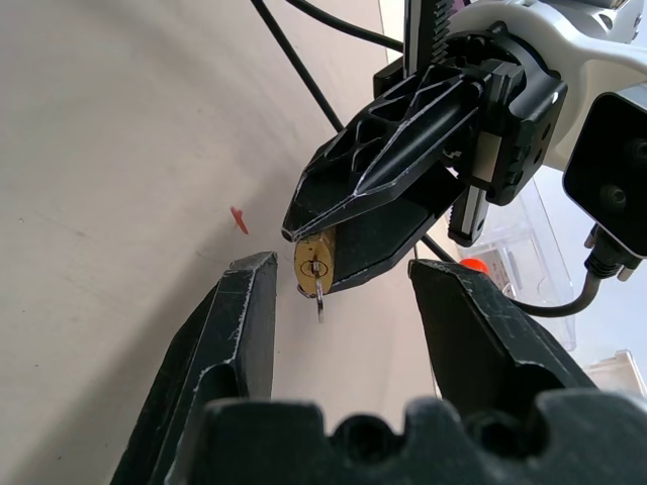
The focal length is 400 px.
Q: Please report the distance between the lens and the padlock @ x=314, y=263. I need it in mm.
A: ~114 mm.
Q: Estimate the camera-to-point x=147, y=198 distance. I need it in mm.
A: ~156 mm.
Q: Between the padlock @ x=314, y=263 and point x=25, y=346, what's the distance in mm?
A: ~84 mm.
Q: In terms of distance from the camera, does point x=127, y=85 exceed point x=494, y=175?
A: Yep.
